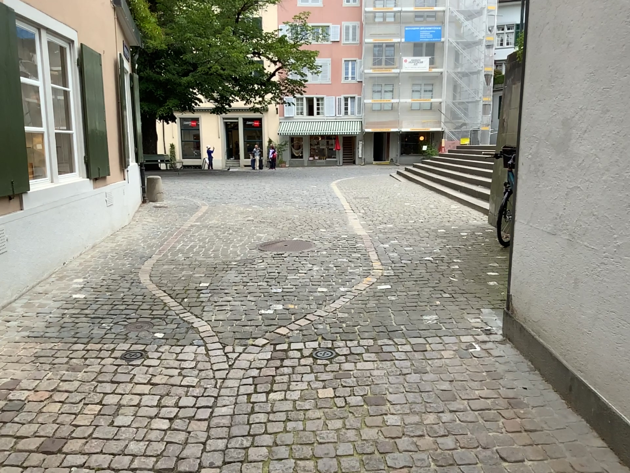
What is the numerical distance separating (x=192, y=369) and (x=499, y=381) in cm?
173

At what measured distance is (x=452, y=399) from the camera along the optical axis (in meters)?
2.66

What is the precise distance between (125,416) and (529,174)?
2.54m

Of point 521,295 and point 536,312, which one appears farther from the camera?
point 521,295

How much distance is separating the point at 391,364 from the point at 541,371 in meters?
0.81

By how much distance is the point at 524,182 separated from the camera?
310 cm

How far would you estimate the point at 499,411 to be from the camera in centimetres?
254

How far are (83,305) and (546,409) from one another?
3.30 meters

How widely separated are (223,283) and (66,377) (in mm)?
1868

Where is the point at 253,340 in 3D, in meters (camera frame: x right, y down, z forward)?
(-0.37, 0.69, 3.48)

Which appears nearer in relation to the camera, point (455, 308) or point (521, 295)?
point (521, 295)

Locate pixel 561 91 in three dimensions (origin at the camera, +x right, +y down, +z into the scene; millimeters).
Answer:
(1294, -749, 2699)

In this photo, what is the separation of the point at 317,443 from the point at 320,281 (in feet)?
8.09

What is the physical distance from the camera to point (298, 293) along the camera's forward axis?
442cm

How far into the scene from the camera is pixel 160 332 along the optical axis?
3582 millimetres

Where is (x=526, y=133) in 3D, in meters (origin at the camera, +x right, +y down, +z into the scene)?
(1.26, -0.60, 3.05)

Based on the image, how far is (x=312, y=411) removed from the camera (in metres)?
2.61

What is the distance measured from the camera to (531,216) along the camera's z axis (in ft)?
9.92

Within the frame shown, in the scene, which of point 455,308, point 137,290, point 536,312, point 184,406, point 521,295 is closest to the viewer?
point 184,406

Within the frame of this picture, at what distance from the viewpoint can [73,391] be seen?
109 inches

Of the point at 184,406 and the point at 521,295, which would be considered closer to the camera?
the point at 184,406

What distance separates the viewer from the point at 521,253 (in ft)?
10.3

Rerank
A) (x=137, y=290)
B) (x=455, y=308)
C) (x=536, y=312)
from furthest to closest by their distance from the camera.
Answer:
(x=137, y=290)
(x=455, y=308)
(x=536, y=312)
